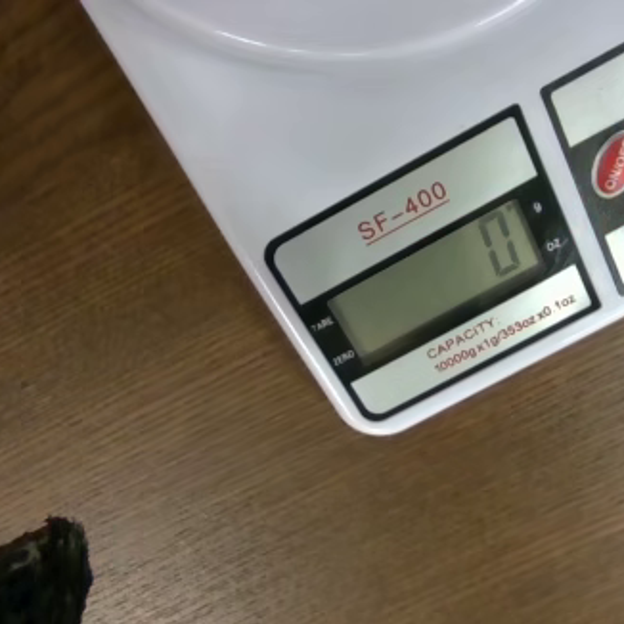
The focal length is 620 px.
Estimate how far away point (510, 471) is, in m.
0.191
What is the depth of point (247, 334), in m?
0.176
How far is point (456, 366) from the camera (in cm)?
16.4
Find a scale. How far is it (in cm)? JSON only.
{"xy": [479, 165], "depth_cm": 14.5}
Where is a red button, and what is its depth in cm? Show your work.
Location: (615, 165)
Opposite edges: (617, 134), (617, 196)
Size in the image = 196 − 134 = 62 px
Real size ≈ 1.4 cm
Distance = focal length × real size ÷ size in the image = 620 × 1.4 ÷ 62 = 14.0 cm
